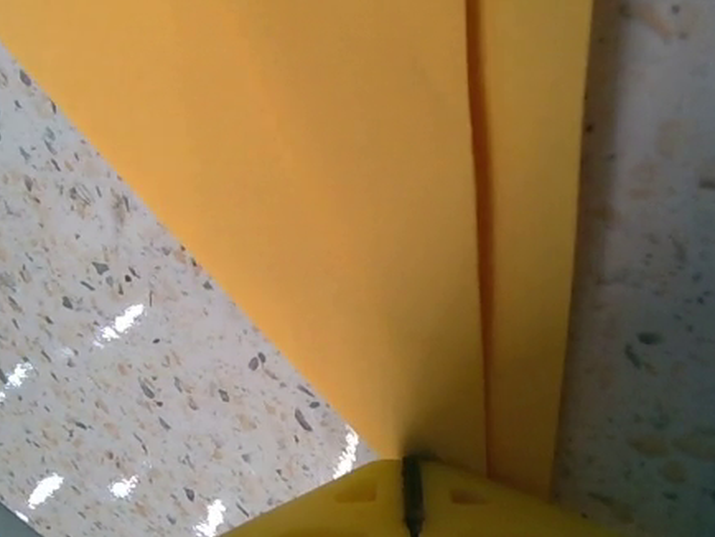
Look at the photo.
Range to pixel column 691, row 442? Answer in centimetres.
6.7 centimetres

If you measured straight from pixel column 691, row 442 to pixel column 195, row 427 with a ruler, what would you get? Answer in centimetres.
8.7 centimetres

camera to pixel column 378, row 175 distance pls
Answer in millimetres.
73 millimetres

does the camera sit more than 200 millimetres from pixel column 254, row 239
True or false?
false

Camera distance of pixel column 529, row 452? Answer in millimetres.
78 millimetres

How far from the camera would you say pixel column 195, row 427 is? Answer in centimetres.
12.2 centimetres

